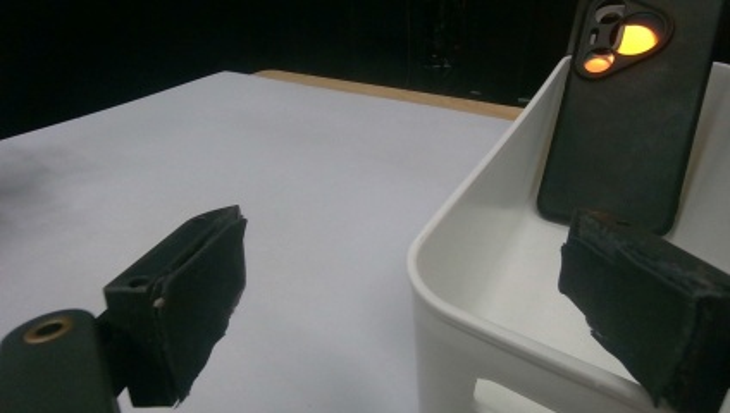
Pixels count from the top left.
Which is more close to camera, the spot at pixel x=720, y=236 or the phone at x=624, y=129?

The spot at pixel x=720, y=236

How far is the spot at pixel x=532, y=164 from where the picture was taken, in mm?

249 millimetres

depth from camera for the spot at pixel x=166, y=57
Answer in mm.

1156 millimetres

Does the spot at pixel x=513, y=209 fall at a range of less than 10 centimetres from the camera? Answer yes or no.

No

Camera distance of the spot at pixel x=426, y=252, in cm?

11.7 centimetres

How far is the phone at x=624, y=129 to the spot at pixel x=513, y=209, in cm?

9.3 centimetres

